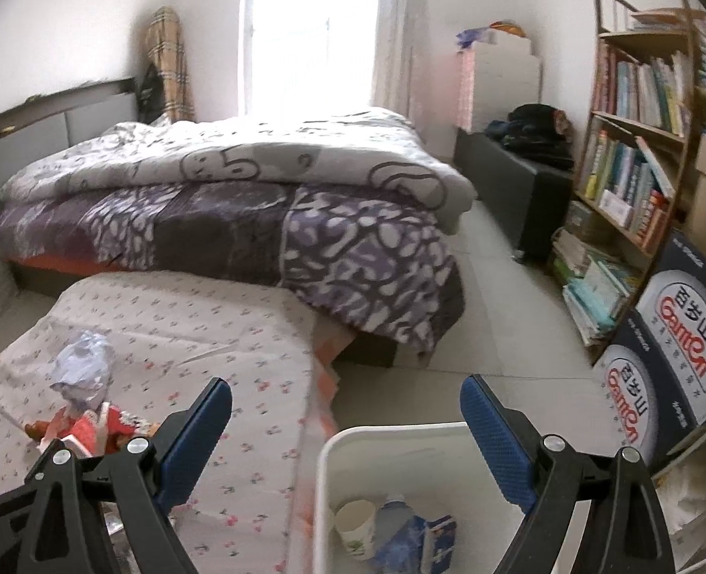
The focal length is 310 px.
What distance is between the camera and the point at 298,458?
25.0 cm

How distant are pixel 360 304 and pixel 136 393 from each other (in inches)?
13.47

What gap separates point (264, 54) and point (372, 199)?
2.42m

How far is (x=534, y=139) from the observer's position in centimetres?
107.3

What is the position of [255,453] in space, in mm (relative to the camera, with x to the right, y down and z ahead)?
(-91, 157, 250)

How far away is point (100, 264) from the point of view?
1.797ft

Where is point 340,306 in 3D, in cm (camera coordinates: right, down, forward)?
(-1.9, 3.0, 48.3)

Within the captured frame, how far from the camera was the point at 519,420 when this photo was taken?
0.254 feet

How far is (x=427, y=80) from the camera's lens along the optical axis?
1877mm

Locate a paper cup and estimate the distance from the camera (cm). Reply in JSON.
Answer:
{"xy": [355, 527], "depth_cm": 32.3}

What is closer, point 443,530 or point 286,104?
point 443,530

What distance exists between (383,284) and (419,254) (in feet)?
0.25

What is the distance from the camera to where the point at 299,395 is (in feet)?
1.02

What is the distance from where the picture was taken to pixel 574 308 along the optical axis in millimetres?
761

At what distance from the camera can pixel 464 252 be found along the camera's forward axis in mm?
1152

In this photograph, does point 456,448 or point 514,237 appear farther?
point 514,237

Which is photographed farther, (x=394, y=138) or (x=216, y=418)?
(x=394, y=138)

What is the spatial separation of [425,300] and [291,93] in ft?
7.96
